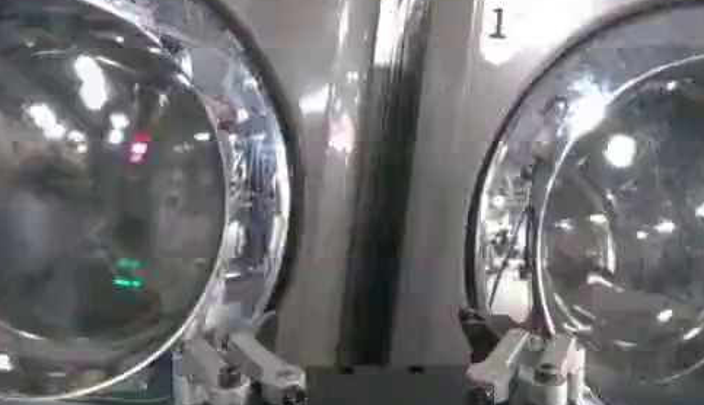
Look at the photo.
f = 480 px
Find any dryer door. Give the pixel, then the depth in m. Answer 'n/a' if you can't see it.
(54,193), 0.572 m
